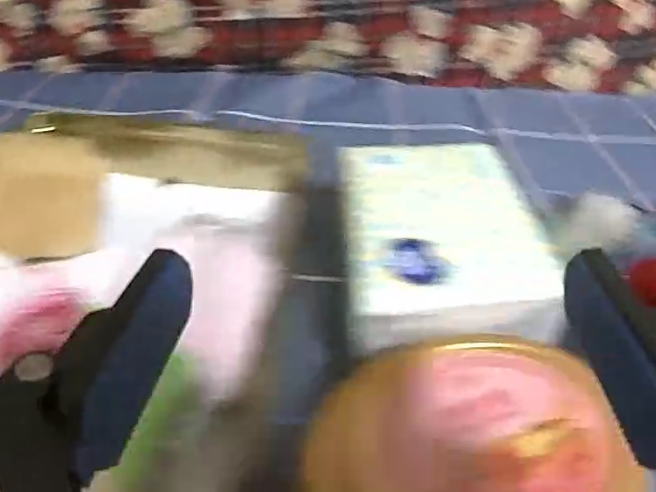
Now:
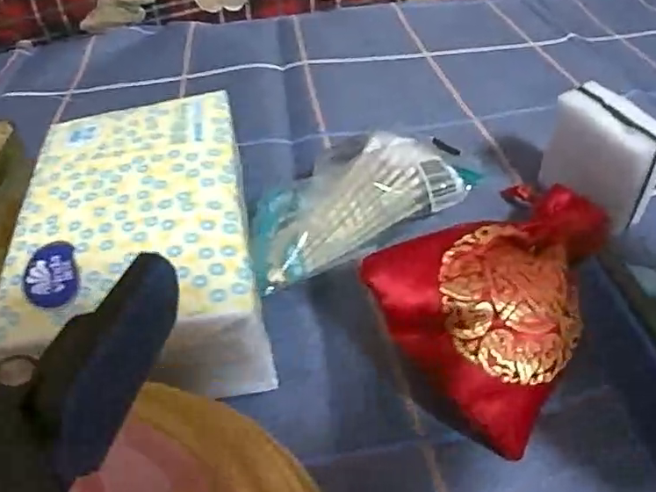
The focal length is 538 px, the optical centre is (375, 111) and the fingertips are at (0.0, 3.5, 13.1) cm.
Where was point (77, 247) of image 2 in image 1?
[427, 243]
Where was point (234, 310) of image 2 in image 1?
[553, 294]
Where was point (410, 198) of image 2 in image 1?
[630, 238]
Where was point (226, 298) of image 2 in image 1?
[556, 283]
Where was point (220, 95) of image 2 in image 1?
[489, 147]
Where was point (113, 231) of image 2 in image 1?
[454, 234]
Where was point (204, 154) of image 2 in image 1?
[506, 189]
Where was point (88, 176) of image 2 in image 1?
[407, 192]
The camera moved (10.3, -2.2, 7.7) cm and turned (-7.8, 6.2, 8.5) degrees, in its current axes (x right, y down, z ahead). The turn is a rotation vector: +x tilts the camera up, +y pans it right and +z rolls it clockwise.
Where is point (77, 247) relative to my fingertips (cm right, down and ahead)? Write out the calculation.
In image 1: (427, 243)
Lens distortion: too large to triangulate
Estimated depth ≈ 15.7 cm
Right of the camera ≈ -10.0 cm
Down from the camera ≈ 4.6 cm
From the fingertips = (right, down, depth) - fingertips = (-10.0, 4.6, 15.7) - (0.0, 3.5, 13.1) = (-10.0, 1.1, 2.6) cm
Is that point where the fingertips would close? no
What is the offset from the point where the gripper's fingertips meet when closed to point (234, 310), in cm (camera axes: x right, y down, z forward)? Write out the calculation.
In image 1: (553, 294)
Lens distortion: too large to triangulate
Estimated depth ≈ 14.4 cm
Right of the camera ≈ -4.1 cm
Down from the camera ≈ 5.7 cm
From the fingertips = (right, down, depth) - fingertips = (-4.1, 5.7, 14.4) - (0.0, 3.5, 13.1) = (-4.1, 2.2, 1.3) cm
Is that point where the fingertips would close? no
